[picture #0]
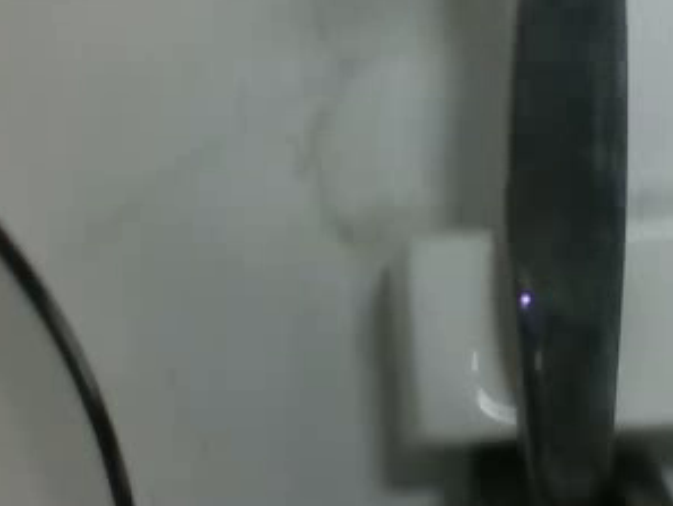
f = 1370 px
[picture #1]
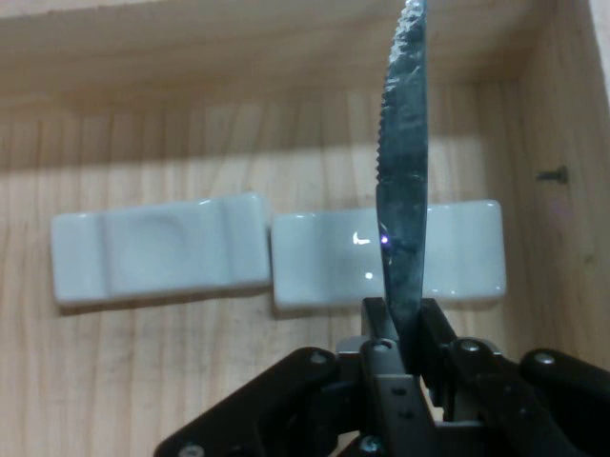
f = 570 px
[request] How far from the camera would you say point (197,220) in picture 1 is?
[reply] About 26.5 cm.
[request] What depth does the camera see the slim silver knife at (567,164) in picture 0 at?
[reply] Estimated at 17.7 cm.
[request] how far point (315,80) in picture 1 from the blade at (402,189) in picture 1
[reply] About 12.5 cm apart.
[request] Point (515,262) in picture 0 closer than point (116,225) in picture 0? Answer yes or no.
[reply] yes
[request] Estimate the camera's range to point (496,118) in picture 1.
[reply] 28.2 cm or so.
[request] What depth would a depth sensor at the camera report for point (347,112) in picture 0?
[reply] The camera is 21.4 cm from point (347,112) in picture 0.
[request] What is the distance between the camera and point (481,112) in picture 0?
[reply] It's 21.5 cm away.
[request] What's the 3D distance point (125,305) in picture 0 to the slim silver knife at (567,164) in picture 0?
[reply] Roughly 7.2 cm in a straight line.
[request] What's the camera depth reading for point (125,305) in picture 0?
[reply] I'd say 20.8 cm.
